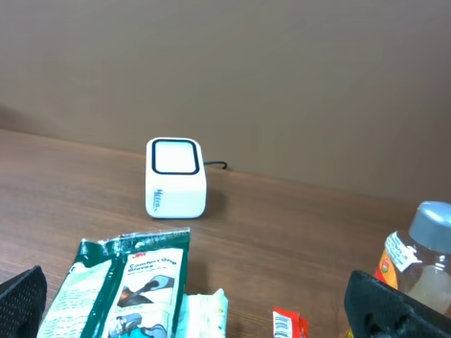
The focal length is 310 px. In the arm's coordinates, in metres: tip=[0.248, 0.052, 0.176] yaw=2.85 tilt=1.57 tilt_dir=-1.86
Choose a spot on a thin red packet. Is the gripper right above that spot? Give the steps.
Thin red packet: at (291, 326)
Spot straight below the gripper: below the image
Offset right in the image ≈ 0.092 m
Offset up in the image ≈ 0.109 m
Image right, in the arm's axes = (cos(yaw), sin(yaw)) = (cos(2.85), sin(2.85)) = (-0.958, 0.287)
Image up, in the arm's axes = (-sin(yaw), cos(yaw)) = (-0.287, -0.958)
Move = offset right × image right + offset up × image up = 0.092 × (-0.958, 0.287) + 0.109 × (-0.287, -0.958) = (-0.119, -0.078) m
New position = tip + move = (0.248, 0.052) + (-0.119, -0.078) = (0.129, -0.026) m
Distance to move = √((-0.119)² + (-0.078)²) = 0.142 m
Lined up (within 0.02 m)? 0.142 ≥ 0.02, so no
